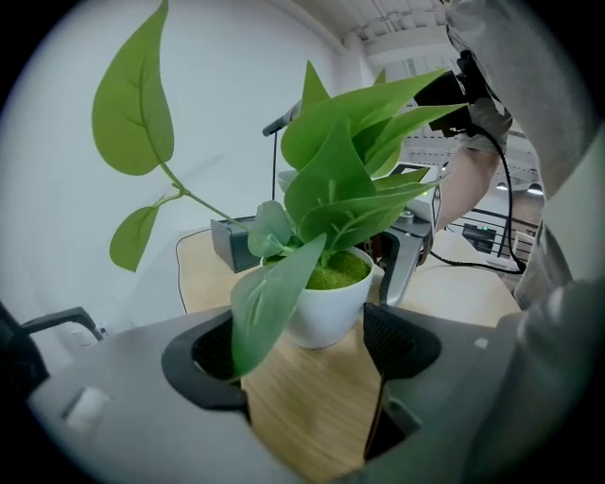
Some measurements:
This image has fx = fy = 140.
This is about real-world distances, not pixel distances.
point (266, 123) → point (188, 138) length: 17.0 inches
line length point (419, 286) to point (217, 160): 33.0 inches
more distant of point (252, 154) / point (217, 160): Point (252, 154)
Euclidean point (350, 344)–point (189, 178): 29.9 inches
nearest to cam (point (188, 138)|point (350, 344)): Point (350, 344)
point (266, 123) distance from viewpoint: 26.5 inches
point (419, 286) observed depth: 7.7 inches
